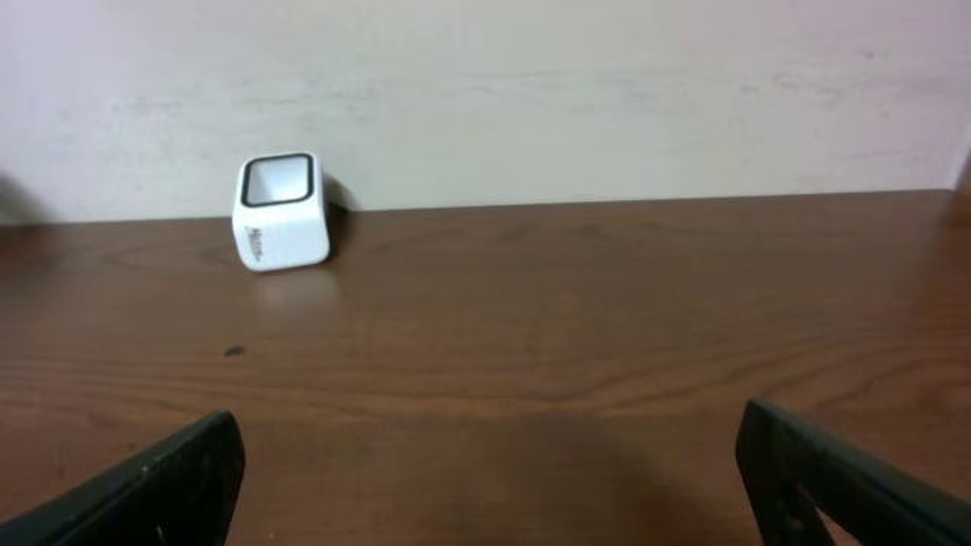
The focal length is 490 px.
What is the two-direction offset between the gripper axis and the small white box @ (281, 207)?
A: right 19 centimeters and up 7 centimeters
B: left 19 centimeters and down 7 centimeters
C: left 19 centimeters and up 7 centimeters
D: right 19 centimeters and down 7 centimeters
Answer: B
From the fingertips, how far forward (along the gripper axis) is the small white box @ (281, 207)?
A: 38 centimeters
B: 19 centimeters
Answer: A
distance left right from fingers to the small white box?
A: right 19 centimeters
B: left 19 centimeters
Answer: B
